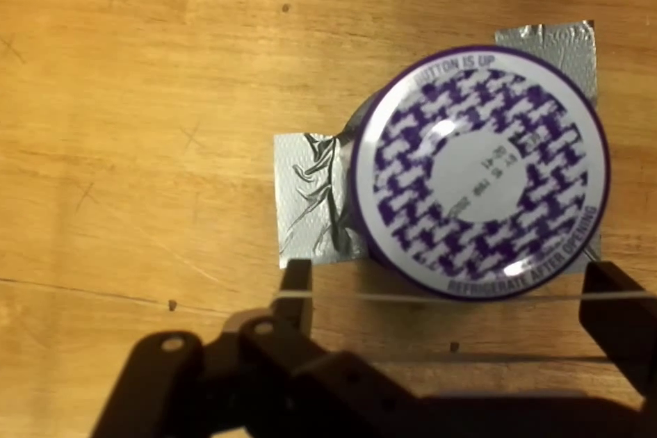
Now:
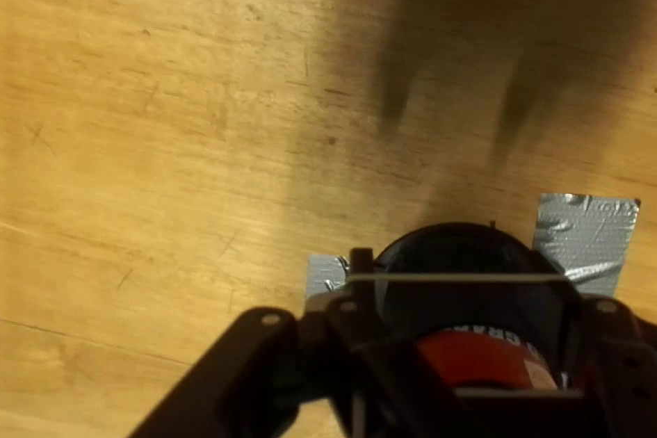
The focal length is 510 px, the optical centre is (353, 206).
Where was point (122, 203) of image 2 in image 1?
[85, 106]
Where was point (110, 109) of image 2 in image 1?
[78, 10]
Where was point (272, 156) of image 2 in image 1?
[230, 33]
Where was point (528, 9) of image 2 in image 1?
out of view
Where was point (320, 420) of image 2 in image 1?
hidden
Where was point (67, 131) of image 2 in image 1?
[37, 37]
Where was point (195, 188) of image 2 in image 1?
[157, 78]
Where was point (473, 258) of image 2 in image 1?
hidden
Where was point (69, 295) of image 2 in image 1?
[25, 226]
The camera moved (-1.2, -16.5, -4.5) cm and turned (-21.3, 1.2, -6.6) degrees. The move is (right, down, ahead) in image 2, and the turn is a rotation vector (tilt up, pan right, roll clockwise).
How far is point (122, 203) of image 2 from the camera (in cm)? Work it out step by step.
Same point in image 1: (85, 106)
Lens distortion: small
Corrected for the turn = (85, 106) rotated by (21.3, -1.2, 6.6) degrees = (50, -160)
Parallax in y = -160 − 203 = -363 px
Pixels from centre = -160 − 206 = -366 px
Depth = (focal length × move down − pixels from centre × move ahead) / parallax = (510 × (-16.5) − (-366) × (-4.5)) / (-363) = (-8415 − 1647) / (-363) = -10062 / (-363) = 27.7 cm
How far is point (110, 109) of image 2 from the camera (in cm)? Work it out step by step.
Same point in image 1: (78, 10)
Lens distortion: small
Corrected for the turn = (78, 10) rotated by (21.3, -1.2, 6.6) degrees = (28, -309)
Parallax in y = -309 − 109 = -418 px
Pixels from centre = -309 − 206 = -515 px
Depth = (focal length × move down − pixels from centre × move ahead) / parallax = (510 × (-16.5) − (-515) × (-4.5)) / (-418) = (-8415 − 2317.5) / (-418) = -10732.5 / (-418) = 25.7 cm
